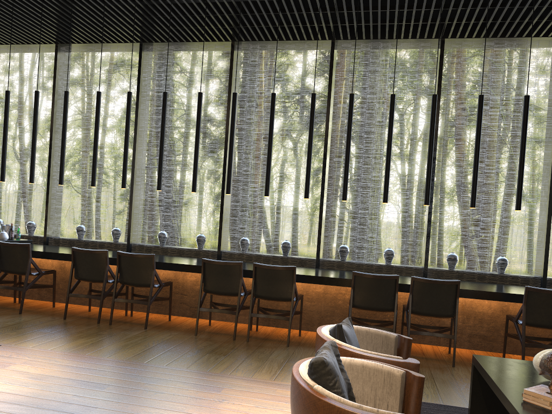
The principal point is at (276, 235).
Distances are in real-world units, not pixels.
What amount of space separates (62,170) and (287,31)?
11.8ft

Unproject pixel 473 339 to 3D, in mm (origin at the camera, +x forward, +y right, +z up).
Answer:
(5314, 2200, -1159)

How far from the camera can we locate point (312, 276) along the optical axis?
5.35m

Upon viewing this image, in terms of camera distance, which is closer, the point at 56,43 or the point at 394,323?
the point at 394,323

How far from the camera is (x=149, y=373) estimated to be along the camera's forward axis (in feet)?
12.3

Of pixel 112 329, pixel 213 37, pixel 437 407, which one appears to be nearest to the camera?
pixel 437 407

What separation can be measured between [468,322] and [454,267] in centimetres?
137

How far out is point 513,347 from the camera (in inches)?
206

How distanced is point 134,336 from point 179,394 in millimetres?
1745

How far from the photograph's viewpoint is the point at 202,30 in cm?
680

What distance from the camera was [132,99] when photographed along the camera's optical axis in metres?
21.7

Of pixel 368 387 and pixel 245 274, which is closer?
pixel 368 387

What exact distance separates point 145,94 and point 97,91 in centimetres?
142

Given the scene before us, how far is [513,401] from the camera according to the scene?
83.1 inches

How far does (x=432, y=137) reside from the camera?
5.42 m

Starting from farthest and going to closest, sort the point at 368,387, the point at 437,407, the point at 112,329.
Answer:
the point at 112,329, the point at 437,407, the point at 368,387

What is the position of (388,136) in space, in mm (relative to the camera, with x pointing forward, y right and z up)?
(5523, 1301, 1148)

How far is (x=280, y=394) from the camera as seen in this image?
347 centimetres

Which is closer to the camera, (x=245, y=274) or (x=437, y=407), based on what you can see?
(x=437, y=407)

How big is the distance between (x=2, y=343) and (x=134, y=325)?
137 cm

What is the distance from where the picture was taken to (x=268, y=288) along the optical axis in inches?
198

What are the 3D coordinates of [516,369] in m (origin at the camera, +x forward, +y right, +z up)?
(2.65, 1.33, -0.74)

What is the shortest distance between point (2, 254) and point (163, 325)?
215 centimetres
